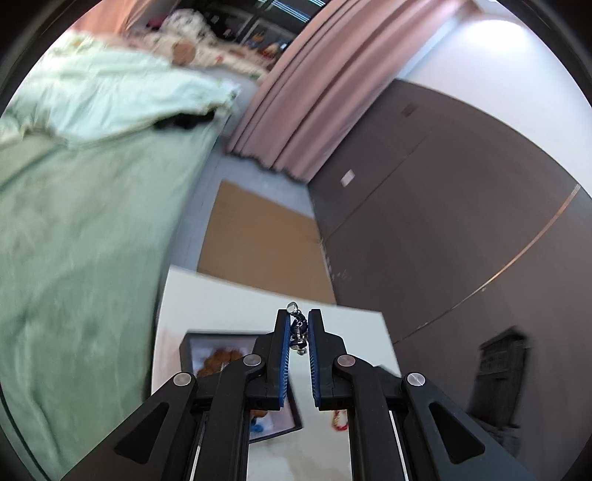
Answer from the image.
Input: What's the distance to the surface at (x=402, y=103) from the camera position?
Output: 1.083 m
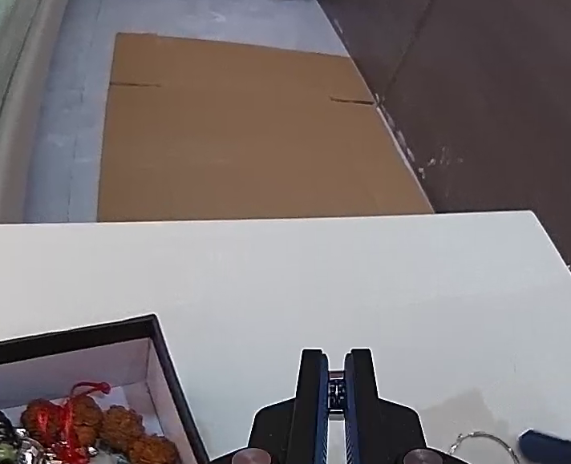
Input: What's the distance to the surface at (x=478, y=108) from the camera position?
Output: 0.912 m
